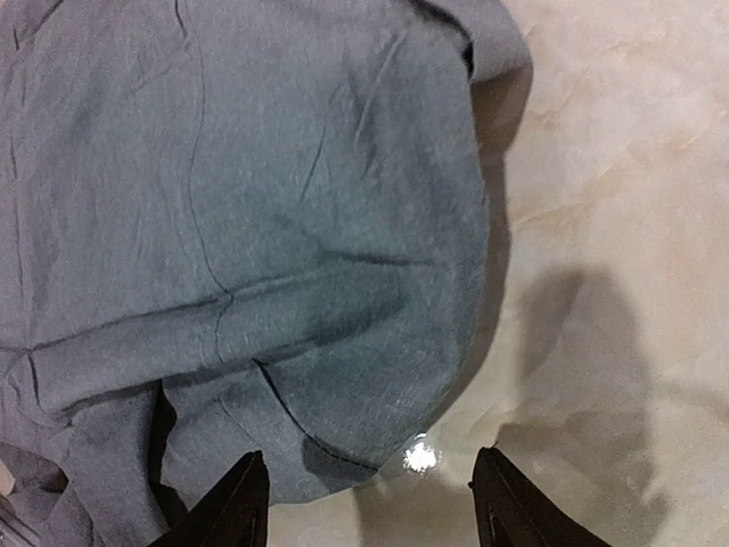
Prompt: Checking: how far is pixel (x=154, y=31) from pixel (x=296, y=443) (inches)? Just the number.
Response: 8.5

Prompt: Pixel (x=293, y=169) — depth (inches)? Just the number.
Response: 5.3

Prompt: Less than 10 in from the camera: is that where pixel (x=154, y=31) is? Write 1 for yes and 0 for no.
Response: 1

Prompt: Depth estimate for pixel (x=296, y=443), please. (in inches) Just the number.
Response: 4.9

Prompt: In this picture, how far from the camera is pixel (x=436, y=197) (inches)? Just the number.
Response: 4.5

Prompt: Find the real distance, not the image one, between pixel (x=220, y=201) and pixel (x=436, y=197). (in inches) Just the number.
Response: 3.4

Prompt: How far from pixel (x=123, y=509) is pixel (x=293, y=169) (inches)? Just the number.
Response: 6.7

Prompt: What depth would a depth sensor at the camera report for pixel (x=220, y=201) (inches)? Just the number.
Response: 5.7

